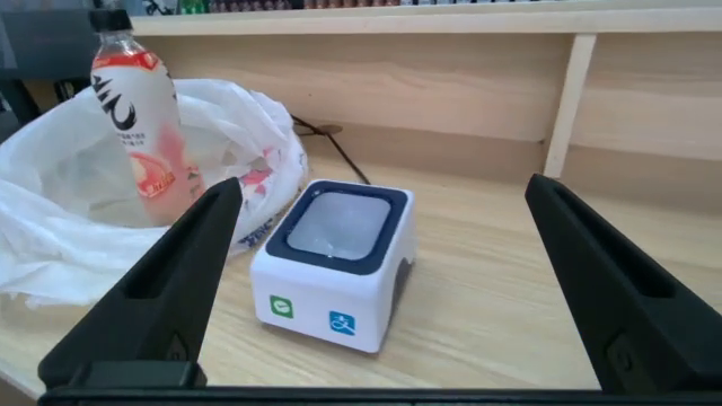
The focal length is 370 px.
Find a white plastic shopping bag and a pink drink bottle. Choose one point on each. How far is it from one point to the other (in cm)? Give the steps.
White plastic shopping bag: at (68, 236), depth ≈ 32.7 cm
Pink drink bottle: at (140, 124), depth ≈ 33.8 cm
Offset across the image ≈ 11.7 cm
Depth offset = 33.8 - 32.7 = 1.1 cm
Total distance = sqrt(offset across the image^2 + depth offset^2) = sqrt(11.7^2 + 1.1^2) = 11.8 cm
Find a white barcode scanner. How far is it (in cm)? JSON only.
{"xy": [334, 265], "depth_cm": 24.1}
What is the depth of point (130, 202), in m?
0.443
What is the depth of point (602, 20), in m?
0.329
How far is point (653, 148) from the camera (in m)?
0.447
